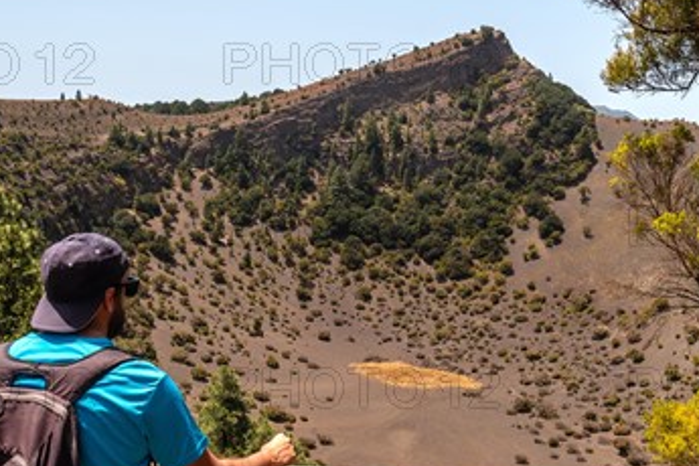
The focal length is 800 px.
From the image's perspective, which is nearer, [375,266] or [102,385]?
[102,385]

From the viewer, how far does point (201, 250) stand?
73.6 meters

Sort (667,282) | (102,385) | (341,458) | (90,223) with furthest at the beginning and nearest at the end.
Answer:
(90,223)
(341,458)
(667,282)
(102,385)

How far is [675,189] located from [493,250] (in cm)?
6928

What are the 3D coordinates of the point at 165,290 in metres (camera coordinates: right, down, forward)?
(-14.39, 4.63, 63.94)

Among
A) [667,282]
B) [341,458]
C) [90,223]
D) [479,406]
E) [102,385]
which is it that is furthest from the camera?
[90,223]

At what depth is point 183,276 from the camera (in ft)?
225

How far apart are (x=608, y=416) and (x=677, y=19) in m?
44.3

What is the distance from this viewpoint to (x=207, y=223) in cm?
7595

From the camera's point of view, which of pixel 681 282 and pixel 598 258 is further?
pixel 598 258

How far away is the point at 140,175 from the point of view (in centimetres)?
7615

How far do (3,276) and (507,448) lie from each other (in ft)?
99.9

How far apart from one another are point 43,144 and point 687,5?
70203mm

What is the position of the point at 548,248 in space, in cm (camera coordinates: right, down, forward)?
(1950, 150, 7666)

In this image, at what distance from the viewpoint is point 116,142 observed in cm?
7758

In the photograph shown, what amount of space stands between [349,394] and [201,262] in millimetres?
23106

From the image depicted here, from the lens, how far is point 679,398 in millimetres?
46214

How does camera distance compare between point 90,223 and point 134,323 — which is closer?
point 134,323

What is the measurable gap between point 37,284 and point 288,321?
4447 centimetres

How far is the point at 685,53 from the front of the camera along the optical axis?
8.35m

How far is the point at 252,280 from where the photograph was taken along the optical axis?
72394 millimetres

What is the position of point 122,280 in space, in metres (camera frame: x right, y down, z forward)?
(-0.63, 0.14, 2.27)

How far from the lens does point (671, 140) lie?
866cm
